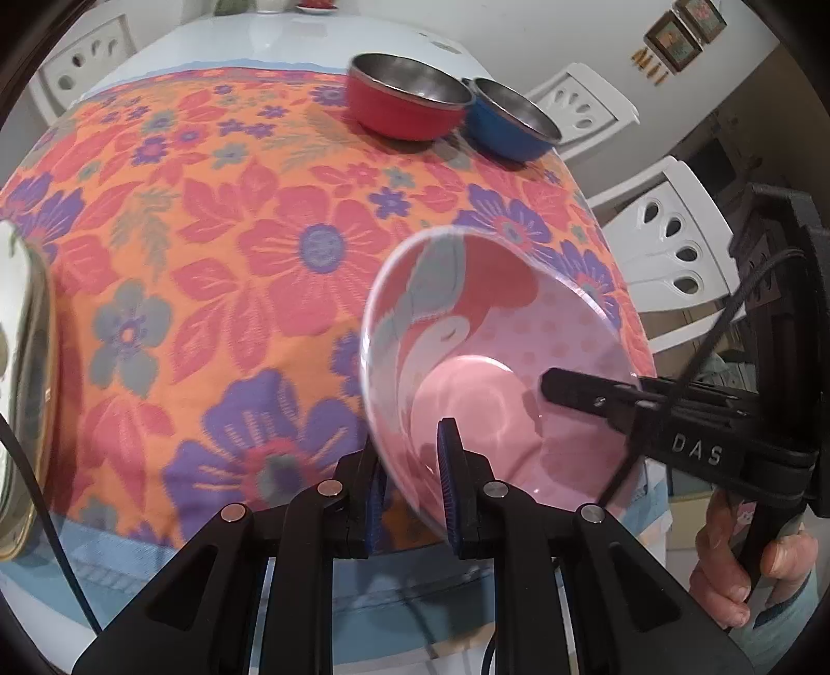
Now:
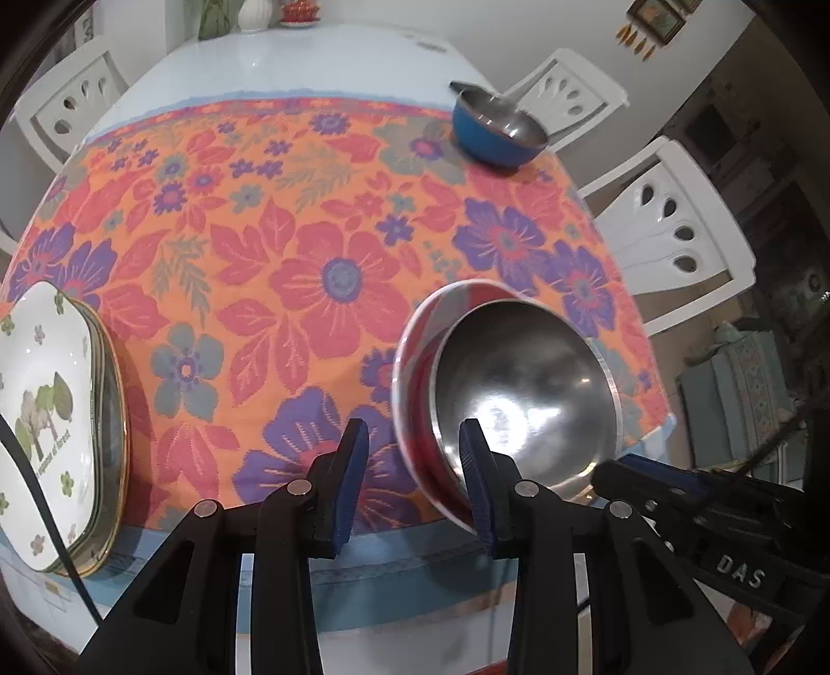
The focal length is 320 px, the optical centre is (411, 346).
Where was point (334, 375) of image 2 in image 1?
[298, 356]
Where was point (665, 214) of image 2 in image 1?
[668, 233]
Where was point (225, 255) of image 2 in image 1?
[194, 210]
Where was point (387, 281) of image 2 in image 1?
[374, 256]
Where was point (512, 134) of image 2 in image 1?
[525, 124]
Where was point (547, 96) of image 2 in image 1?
[556, 107]
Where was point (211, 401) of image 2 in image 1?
[150, 373]
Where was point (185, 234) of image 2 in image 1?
[157, 187]
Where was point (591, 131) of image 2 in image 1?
[599, 145]
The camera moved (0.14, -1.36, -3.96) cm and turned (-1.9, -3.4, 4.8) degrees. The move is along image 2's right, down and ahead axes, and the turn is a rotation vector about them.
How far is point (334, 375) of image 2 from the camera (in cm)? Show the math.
Match in image 1: (298, 356)
Lens distortion: small
Corrected for the turn = (298, 356) rotated by (1.9, 3.4, -4.8) degrees = (320, 354)
Parallax in y = 354 − 375 = -21 px
Pixels from centre = 354 − 346 = 8 px
Depth = (focal length × move down − pixels from centre × move ahead) / parallax = (320 × (-1.36) − 8 × (-3.96)) / (-21) = (-435.2 − (-31.68)) / (-21) = -403.52 / (-21) = 19.2 cm
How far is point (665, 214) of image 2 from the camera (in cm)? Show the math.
Match in image 1: (668, 233)
Lens distortion: too large to triangulate
Depth ≈ 44.5 cm
